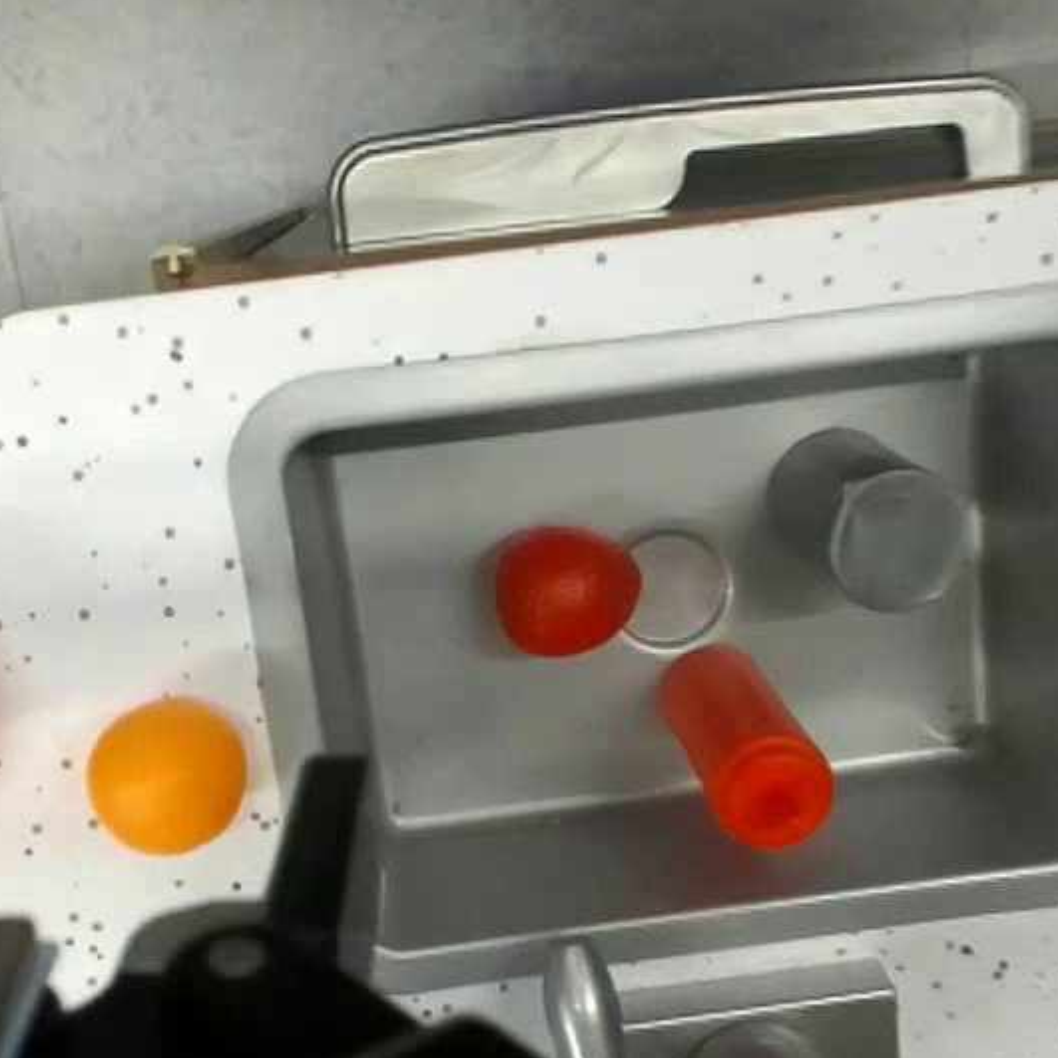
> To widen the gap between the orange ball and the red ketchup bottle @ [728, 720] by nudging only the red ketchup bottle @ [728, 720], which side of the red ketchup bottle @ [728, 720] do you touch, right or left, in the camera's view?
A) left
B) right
A
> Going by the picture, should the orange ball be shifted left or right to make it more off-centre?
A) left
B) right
A
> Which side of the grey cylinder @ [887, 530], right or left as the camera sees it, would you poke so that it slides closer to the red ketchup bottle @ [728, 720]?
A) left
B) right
B
